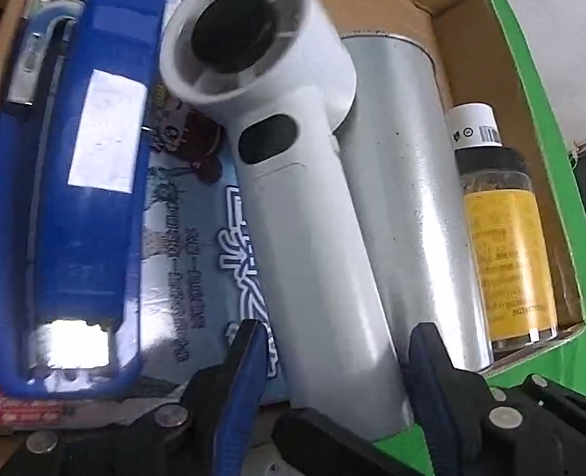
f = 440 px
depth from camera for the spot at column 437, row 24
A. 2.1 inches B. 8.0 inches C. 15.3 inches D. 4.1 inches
C
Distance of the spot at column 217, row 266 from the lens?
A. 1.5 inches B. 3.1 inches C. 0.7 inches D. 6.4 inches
D
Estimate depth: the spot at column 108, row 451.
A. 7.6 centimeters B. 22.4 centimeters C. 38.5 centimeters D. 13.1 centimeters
A
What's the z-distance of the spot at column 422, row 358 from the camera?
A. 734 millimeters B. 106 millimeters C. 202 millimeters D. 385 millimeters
B
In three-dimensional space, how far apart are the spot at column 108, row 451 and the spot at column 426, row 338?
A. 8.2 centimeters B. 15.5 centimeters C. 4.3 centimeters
A
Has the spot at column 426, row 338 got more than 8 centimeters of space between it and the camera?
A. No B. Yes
B
